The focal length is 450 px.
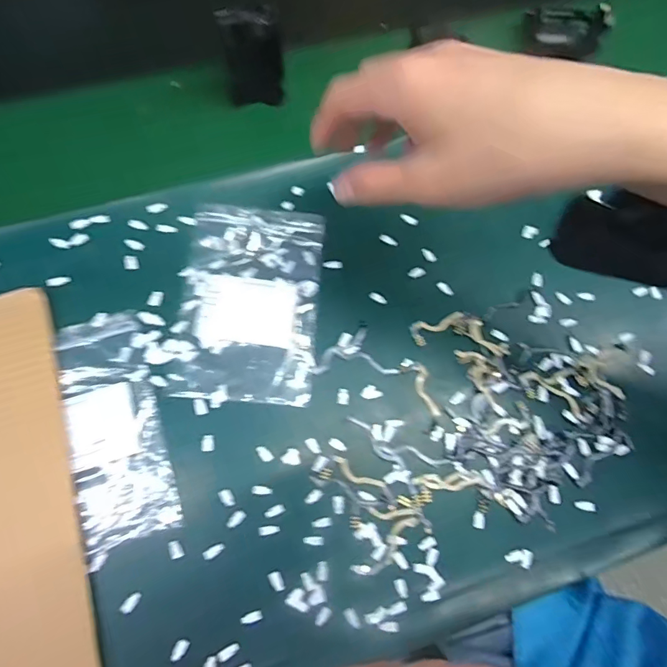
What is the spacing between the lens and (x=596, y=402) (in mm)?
332

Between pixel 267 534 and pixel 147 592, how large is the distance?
3.16 inches

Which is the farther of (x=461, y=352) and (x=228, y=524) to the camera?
(x=461, y=352)

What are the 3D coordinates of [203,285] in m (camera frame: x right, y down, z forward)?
(-0.098, -0.036, 0.337)

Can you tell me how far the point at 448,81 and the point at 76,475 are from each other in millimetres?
310

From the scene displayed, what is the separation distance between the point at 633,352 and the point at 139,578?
388mm

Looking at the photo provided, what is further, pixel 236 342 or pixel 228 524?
pixel 236 342

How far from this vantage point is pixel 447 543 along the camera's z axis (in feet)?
0.978

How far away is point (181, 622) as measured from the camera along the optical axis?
276 mm

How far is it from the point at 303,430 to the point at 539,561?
0.590ft

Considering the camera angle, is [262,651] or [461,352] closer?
[262,651]

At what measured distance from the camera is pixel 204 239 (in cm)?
34.8

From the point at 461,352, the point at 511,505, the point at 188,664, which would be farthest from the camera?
the point at 461,352

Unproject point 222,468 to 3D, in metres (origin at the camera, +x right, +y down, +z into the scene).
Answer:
(-0.075, 0.091, 0.302)

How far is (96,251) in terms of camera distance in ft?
1.116

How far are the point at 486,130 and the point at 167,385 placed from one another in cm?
25.3

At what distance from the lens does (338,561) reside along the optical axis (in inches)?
11.44

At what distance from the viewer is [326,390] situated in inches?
12.73

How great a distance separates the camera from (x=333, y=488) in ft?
0.991

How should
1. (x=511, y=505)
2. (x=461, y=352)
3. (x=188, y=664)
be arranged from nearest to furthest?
(x=188, y=664) < (x=511, y=505) < (x=461, y=352)

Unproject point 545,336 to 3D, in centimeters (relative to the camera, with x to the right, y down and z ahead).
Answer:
(16.5, 0.2, 34.7)

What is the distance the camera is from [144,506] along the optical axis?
291 mm

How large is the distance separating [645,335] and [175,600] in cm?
38.9
